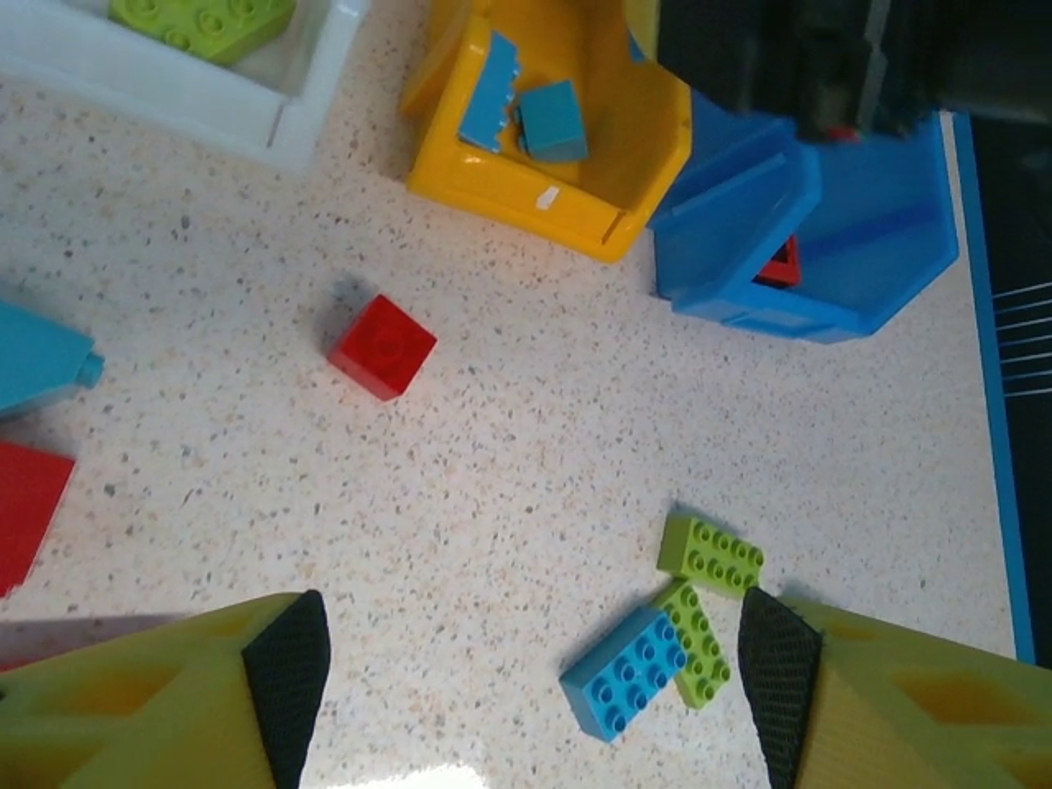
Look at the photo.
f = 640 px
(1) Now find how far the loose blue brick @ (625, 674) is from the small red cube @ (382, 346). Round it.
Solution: approximately 8 inches
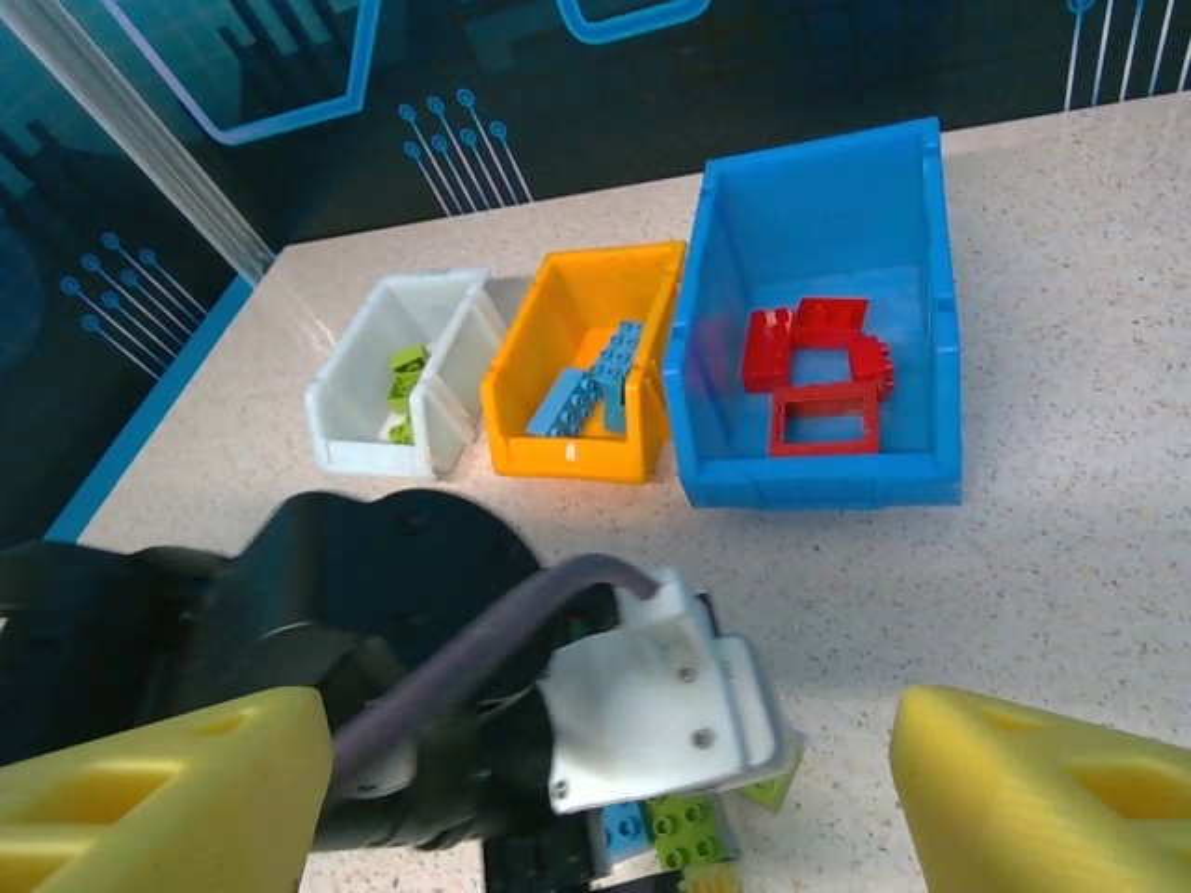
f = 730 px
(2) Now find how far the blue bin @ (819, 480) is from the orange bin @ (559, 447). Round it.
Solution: approximately 7 inches
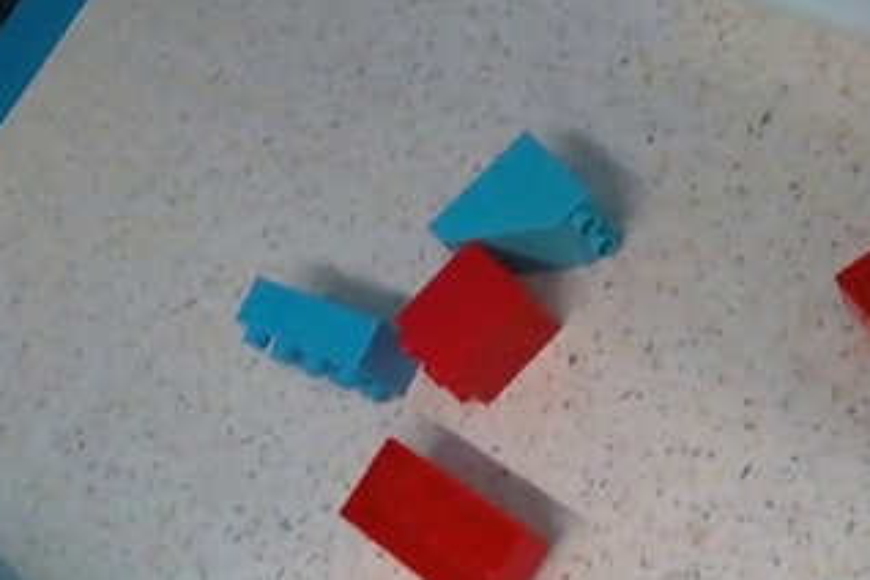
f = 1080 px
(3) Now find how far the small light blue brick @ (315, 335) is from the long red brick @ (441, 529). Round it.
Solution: approximately 3 inches
